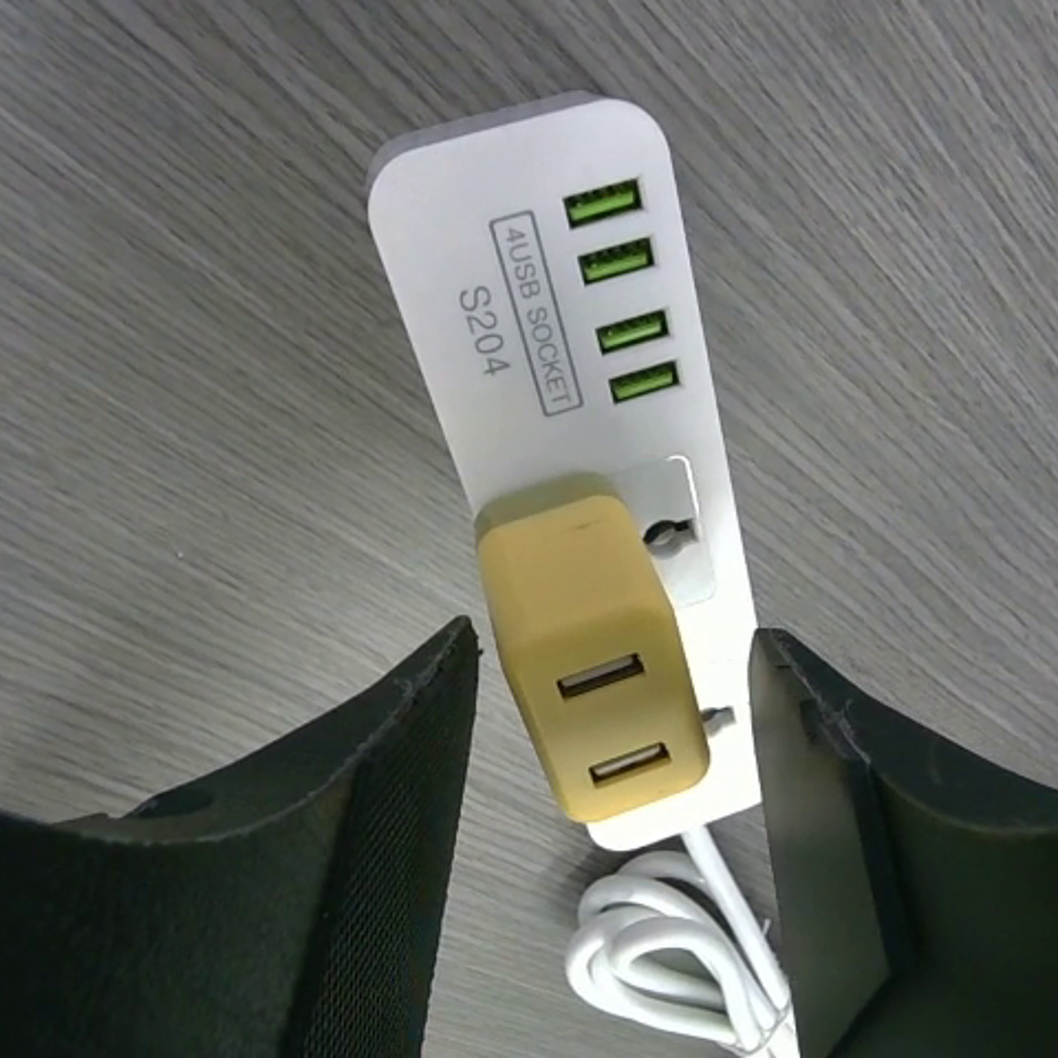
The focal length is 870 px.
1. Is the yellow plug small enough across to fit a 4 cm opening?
Yes
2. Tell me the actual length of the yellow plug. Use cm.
Roughly 5.7 cm
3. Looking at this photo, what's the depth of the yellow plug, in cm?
Roughly 12.2 cm
